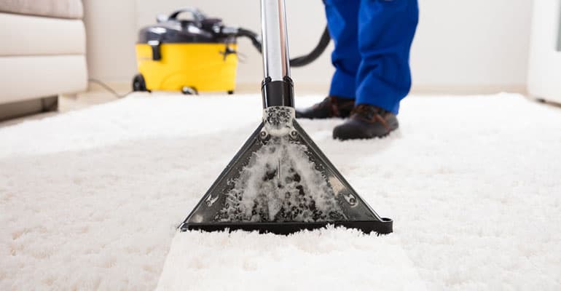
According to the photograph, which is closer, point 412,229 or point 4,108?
point 412,229

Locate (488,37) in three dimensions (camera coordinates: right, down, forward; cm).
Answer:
(104, -54, 244)

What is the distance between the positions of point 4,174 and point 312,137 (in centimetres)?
61

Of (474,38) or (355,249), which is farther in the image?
(474,38)

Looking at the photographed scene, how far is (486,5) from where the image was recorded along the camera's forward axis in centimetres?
240

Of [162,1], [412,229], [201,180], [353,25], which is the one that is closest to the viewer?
[412,229]

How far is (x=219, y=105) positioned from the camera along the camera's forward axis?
5.98 ft

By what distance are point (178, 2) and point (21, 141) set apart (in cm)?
177

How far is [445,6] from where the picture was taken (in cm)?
243

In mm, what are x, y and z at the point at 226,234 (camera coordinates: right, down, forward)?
(-56, 92, 501)

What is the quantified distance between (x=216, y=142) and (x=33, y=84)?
0.82 m

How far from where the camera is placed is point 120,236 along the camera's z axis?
20.5 inches

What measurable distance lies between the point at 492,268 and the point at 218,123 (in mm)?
1026

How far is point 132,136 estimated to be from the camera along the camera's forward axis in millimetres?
1156

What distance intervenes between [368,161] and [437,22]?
6.05 feet

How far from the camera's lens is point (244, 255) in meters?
0.46

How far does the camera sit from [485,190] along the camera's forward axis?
26.5 inches

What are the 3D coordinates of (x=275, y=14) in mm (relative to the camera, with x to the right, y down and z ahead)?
(-5, -146, 546)

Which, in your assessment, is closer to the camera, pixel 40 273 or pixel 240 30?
pixel 40 273

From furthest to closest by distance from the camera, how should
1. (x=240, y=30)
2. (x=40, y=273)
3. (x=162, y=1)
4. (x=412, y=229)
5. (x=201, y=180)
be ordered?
(x=162, y=1) → (x=240, y=30) → (x=201, y=180) → (x=412, y=229) → (x=40, y=273)

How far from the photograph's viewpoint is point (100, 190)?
700 millimetres

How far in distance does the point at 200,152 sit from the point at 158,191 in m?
0.28

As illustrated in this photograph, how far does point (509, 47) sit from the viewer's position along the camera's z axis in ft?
8.03
